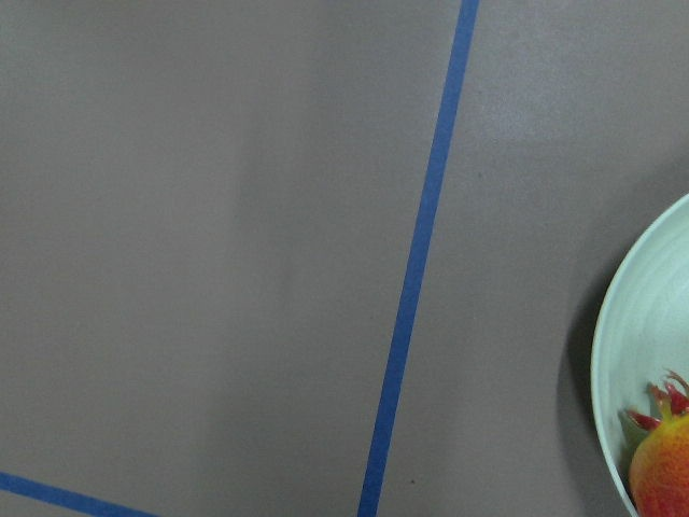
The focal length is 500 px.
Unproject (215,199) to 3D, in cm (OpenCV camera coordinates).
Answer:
(-7.9, -3.5, 30.4)

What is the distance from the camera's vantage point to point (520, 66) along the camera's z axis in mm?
293

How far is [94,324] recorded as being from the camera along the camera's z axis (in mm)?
304

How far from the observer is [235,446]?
286mm

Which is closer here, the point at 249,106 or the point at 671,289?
the point at 671,289

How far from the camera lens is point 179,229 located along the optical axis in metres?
0.305

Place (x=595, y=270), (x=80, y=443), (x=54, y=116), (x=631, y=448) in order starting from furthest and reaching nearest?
(x=54, y=116) > (x=80, y=443) > (x=595, y=270) > (x=631, y=448)

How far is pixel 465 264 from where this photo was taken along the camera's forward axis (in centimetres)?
28.3

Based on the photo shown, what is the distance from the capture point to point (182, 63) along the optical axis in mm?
318

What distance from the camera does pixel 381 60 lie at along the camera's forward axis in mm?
303

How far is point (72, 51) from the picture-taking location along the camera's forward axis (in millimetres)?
328

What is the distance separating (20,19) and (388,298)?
1.022ft

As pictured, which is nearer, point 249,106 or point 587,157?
point 587,157

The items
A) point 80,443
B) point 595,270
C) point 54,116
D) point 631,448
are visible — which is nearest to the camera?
point 631,448

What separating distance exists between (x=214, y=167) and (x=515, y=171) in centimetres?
18.0

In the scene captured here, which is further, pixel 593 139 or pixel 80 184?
pixel 80 184

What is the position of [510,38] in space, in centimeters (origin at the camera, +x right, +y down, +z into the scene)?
(9.9, -13.0, 29.6)

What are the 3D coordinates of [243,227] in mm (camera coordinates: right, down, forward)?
(-61, -17, 300)

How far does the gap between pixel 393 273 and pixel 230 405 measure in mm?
122

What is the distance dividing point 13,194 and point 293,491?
0.844 ft

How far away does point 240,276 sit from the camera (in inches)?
11.69

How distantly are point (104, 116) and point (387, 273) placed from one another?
0.207m

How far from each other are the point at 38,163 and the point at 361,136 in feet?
0.690
